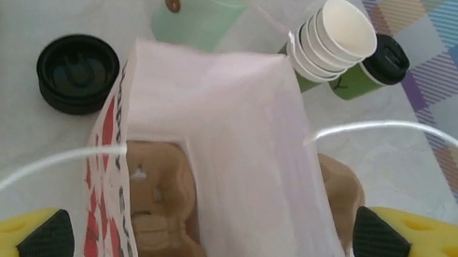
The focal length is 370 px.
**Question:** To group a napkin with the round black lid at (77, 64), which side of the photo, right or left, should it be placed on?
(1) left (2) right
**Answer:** 1

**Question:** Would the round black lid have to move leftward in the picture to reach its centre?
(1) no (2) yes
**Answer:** 1

